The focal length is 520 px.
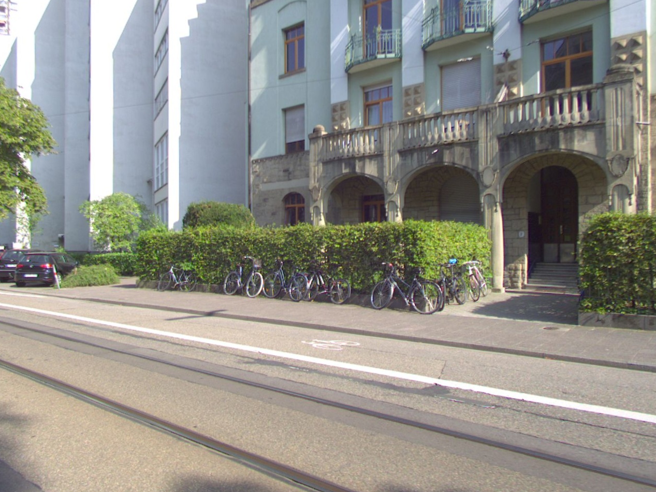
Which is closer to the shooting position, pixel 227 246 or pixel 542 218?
pixel 227 246

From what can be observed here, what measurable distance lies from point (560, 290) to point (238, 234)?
9238mm

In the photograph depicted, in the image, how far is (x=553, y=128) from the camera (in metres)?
13.7

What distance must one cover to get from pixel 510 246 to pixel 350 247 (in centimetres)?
583

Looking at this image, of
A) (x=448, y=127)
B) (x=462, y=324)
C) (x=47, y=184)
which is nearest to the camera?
(x=462, y=324)

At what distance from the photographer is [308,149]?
21310 mm

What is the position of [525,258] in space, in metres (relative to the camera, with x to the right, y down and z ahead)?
(5.75, 0.36, 15.81)

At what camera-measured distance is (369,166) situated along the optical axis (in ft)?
56.2

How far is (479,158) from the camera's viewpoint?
15.0 meters

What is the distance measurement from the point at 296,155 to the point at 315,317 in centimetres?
1196

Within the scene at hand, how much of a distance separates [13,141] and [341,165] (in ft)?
63.9

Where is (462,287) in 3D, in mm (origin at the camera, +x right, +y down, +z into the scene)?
(3156, 943, 12638)

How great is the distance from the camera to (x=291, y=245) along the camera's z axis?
14.1 meters

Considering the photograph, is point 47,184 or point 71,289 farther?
point 47,184

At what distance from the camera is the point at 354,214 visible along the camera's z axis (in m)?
19.3

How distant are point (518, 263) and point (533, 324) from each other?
6241 mm

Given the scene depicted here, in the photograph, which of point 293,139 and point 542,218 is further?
point 293,139

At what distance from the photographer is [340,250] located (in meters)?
13.2

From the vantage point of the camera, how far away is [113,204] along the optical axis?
96.3ft

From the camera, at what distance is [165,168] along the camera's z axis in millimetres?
29073

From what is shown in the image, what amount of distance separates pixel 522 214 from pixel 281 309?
8.01m

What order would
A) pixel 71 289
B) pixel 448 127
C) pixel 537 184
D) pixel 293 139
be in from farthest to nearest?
1. pixel 293 139
2. pixel 71 289
3. pixel 537 184
4. pixel 448 127

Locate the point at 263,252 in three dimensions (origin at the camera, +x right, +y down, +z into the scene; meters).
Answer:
(-1.85, 0.17, 14.66)
